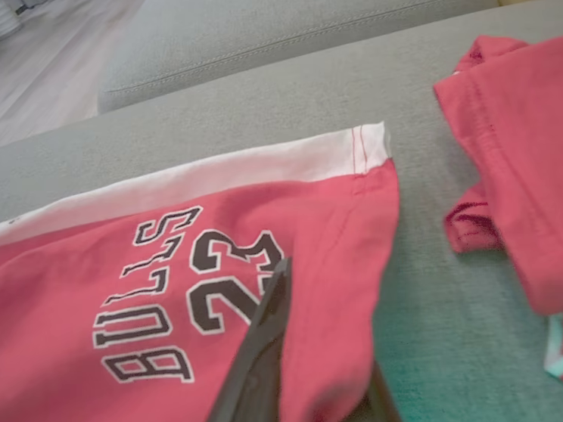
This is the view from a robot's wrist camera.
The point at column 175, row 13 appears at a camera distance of 22.0 in.
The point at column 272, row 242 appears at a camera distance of 4.7 in.
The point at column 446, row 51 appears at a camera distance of 10.2 in.
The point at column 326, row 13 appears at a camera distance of 17.9 in.
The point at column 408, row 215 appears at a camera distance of 6.3 in.
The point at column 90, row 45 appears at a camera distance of 77.3 in.
